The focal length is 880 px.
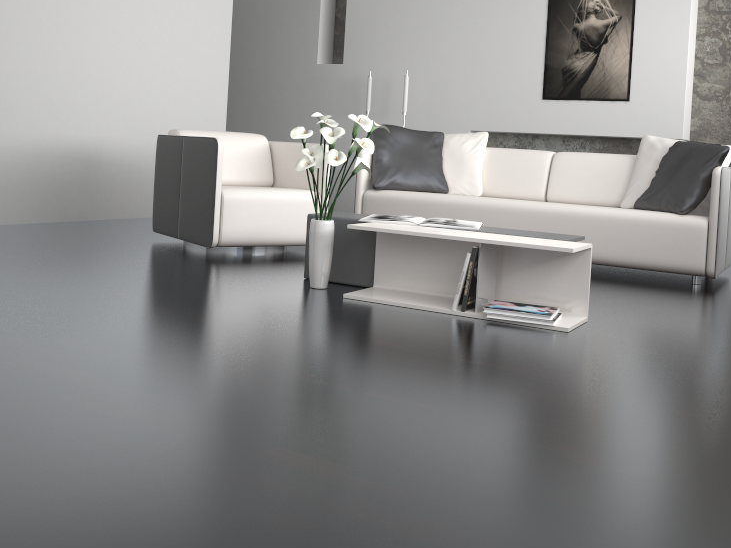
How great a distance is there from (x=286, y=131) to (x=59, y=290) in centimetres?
569

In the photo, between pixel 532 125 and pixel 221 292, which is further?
pixel 532 125

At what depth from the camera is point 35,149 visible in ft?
19.5

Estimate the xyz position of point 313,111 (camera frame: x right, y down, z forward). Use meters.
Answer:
(-0.53, -1.65, 8.83)

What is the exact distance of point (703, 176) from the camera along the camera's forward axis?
4917mm

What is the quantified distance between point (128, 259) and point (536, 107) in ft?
14.3

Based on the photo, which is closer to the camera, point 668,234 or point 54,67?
point 668,234

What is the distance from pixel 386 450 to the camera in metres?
1.95

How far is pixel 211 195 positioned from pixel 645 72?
4.14 meters

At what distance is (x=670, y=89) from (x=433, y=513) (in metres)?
6.25

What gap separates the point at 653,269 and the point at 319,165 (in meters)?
2.22

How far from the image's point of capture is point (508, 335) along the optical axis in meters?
3.26

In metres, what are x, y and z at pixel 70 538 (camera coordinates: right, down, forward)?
(-0.47, 0.41, 1.44)

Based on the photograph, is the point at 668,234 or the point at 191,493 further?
the point at 668,234

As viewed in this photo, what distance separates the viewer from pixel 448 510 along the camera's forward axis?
166cm

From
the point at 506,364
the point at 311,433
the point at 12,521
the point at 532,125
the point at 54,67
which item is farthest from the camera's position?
the point at 532,125

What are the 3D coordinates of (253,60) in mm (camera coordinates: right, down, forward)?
(-1193, -2265, 9157)

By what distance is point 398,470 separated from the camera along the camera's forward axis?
6.03 ft

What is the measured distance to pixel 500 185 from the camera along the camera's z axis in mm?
5936

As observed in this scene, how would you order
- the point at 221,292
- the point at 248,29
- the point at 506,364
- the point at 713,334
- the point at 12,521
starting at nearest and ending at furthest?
the point at 12,521, the point at 506,364, the point at 713,334, the point at 221,292, the point at 248,29

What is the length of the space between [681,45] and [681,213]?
2705mm

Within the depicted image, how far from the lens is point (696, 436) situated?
220 cm

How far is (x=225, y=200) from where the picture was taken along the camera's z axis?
4820 mm
